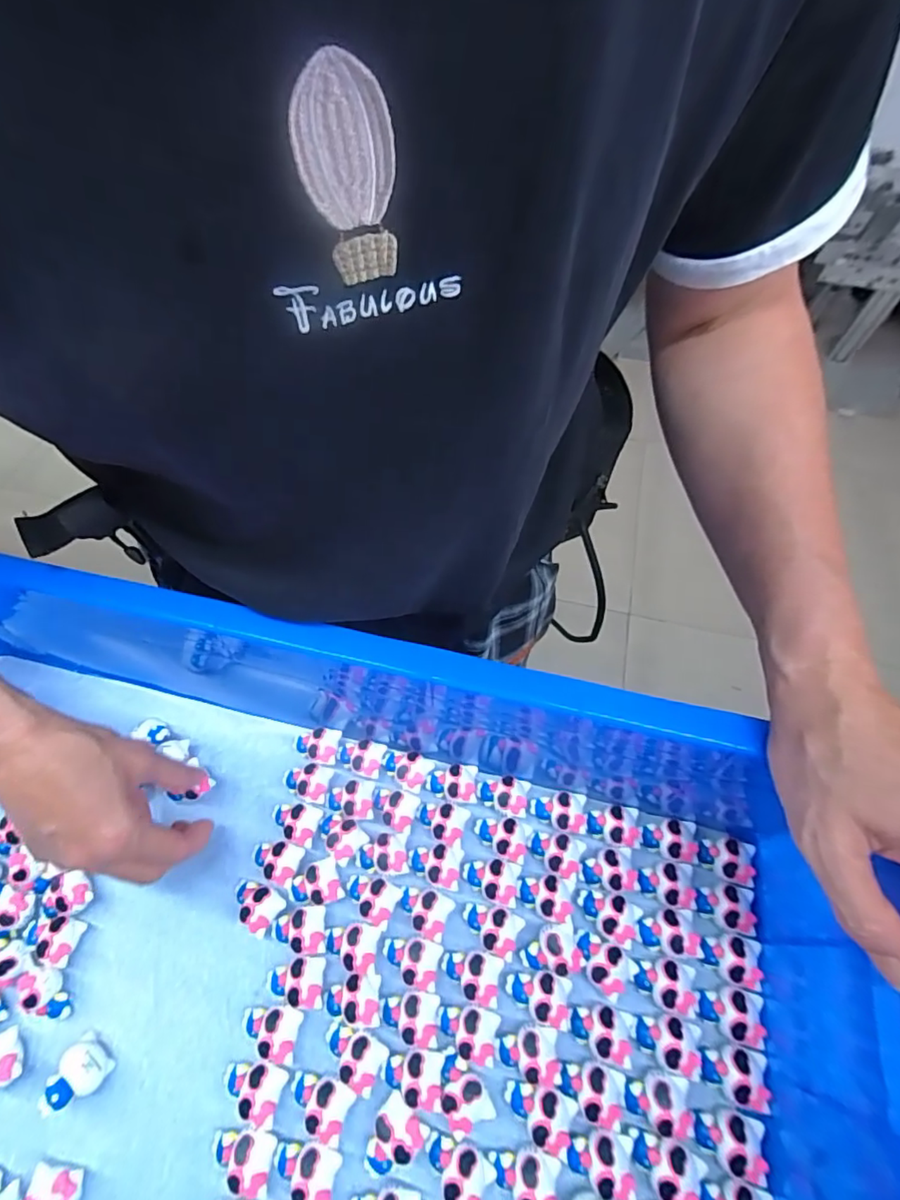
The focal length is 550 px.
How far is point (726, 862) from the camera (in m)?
0.34
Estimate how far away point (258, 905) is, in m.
0.34
